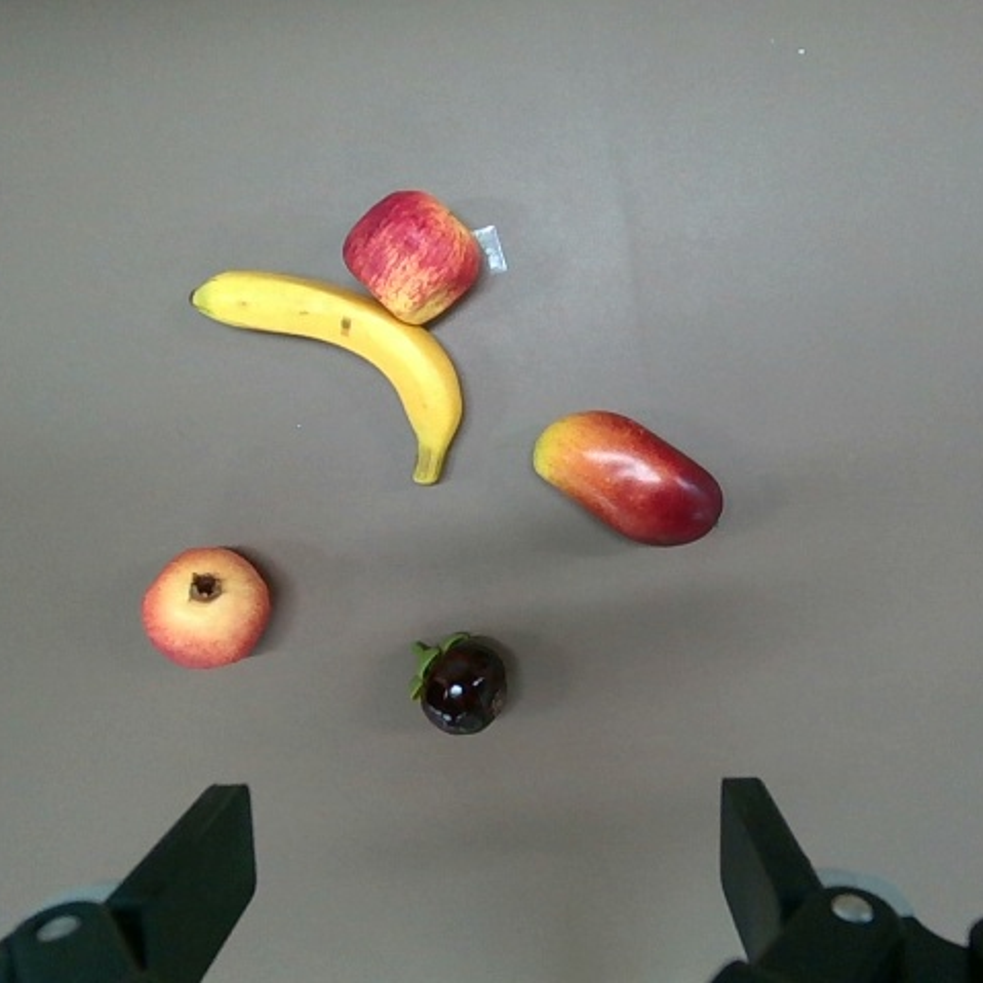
**Sideways move to line up with the elongated red fruit located at <602, 458>, please.
1. right: 1.8in
2. left: 1.8in**
1

**Sideways move to line up with the small dark round fruit located at <460, 686>, please.
1. left: 1.7in
2. right: 1.7in**
1

**Sideways move to line up with the curved yellow banana located at <251, 300>, please.
1. right: 6.6in
2. left: 6.6in**
2

**Sideways move to line up with the apple located at <415, 255>, please.
1. right: 2.4in
2. left: 2.4in**
2

**If the end effector travels 20in straight along where it's pointed, does it stop short of the elongated red fruit located at <602, 458>?
1. No
2. Yes**
1

**Quick one: in the hand's frame, is the apple located at <415, 255> up or down from the tool line, and how far?
1. up: 6.9in
2. down: 6.9in**
1

**how far is the curved yellow banana located at <251, 300> in front of gripper along the direction its pointing
1. 13.1in
2. 6.3in**
1

**in gripper frame, up/down to the curved yellow banana located at <251, 300>?
1. up: 6.1in
2. down: 6.1in**
1

